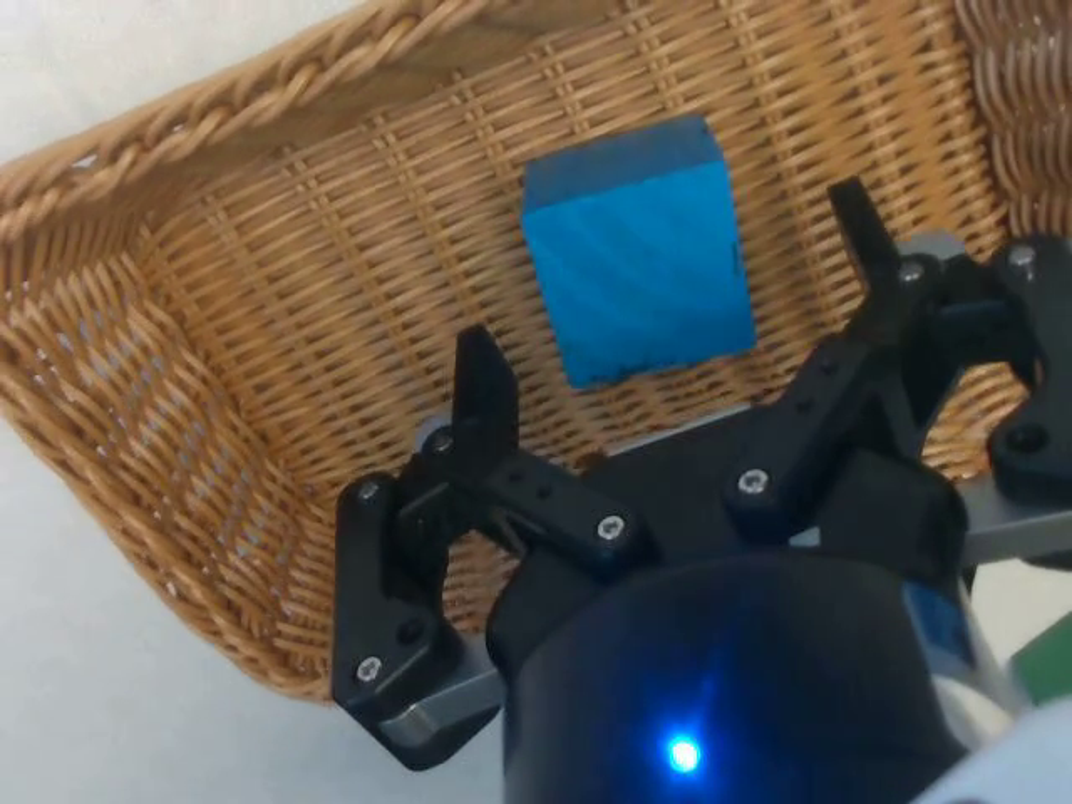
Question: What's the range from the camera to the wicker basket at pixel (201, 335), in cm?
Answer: 32.1 cm

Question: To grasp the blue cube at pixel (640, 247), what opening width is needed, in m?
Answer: 0.050 m

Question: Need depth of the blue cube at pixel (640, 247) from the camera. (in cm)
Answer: 24.8 cm

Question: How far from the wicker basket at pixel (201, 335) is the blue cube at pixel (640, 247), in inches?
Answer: 5.9 in

